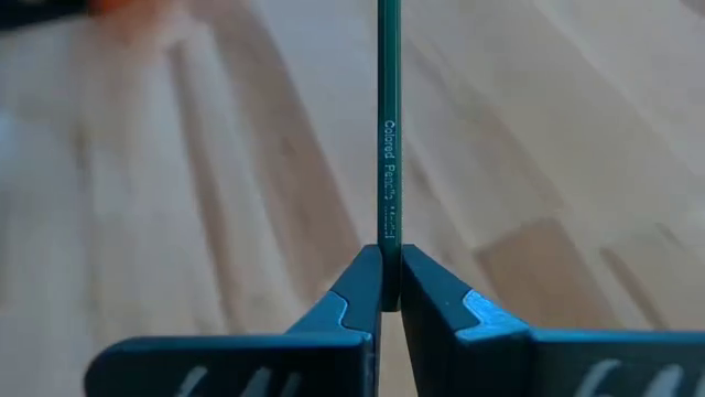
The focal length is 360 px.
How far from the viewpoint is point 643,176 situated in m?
0.14

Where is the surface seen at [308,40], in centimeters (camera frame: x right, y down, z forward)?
(-3.3, -10.2, 23.1)

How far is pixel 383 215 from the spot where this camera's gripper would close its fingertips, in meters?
0.02

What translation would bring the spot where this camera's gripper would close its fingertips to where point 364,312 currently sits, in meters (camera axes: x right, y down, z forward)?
(-0.010, 0.002, -0.044)

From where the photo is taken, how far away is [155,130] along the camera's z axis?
25.9 cm

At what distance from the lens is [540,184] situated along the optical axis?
156mm

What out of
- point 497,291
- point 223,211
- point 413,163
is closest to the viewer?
point 497,291

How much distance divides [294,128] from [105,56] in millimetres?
227

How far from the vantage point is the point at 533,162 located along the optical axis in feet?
0.53

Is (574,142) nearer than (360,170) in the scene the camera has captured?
Yes

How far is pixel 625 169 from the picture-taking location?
0.481ft

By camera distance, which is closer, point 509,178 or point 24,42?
point 509,178

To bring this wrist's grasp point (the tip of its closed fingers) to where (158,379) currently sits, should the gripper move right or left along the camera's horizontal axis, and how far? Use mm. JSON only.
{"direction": "left", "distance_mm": 31}

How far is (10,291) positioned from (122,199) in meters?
0.12

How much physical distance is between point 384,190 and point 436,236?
0.07 m

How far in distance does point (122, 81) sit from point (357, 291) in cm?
31.5

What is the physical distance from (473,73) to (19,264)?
0.35 meters

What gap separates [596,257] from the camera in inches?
5.56

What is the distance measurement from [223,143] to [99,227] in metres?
0.11

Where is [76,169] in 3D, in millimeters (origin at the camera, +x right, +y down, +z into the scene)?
(-224, -23, 280)

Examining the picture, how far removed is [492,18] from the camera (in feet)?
0.62

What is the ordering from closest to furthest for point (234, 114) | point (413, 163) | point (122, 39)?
1. point (413, 163)
2. point (234, 114)
3. point (122, 39)

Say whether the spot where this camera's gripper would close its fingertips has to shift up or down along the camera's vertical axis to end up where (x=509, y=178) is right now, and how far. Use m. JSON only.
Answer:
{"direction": "up", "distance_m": 0.028}

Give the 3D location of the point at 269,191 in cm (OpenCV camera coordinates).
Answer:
(-5.2, -0.4, 20.7)

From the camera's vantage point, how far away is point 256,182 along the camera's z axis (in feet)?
0.70

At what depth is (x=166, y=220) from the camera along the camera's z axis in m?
0.23

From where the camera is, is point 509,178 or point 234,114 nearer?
point 509,178
